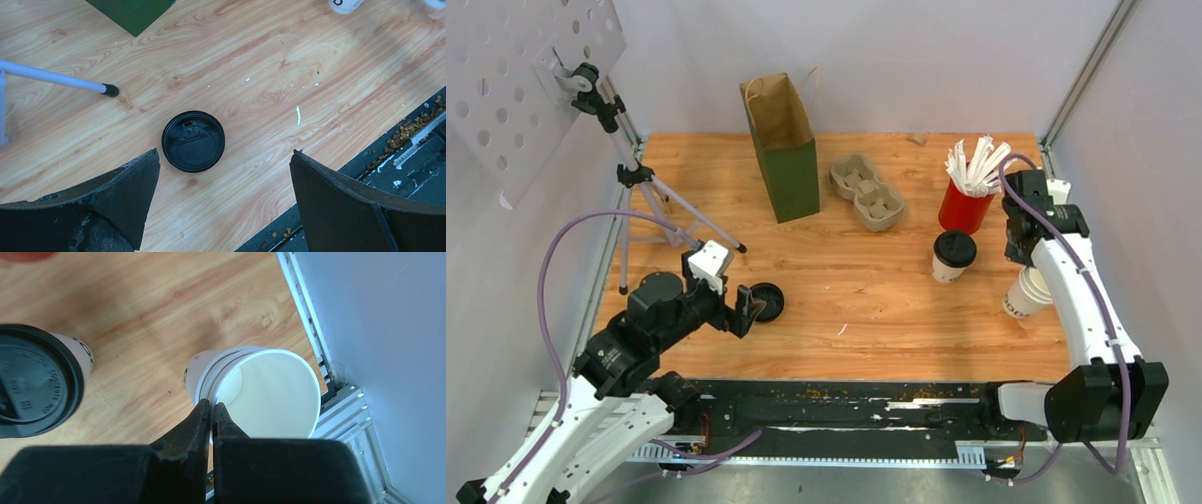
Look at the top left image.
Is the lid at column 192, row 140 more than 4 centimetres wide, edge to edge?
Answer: yes
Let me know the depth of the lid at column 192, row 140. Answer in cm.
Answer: 34.4
